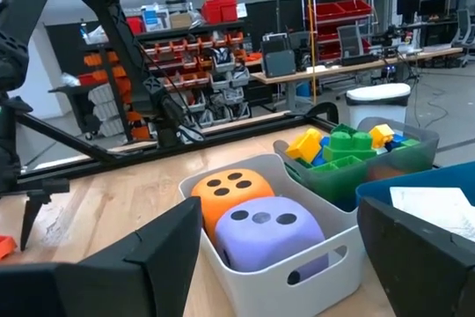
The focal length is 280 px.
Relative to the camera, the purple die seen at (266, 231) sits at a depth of 23.0 centimeters.
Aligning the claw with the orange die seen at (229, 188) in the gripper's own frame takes 3.9 centimeters left and 8.2 centimeters down.
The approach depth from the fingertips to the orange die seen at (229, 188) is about 18.2 centimeters.
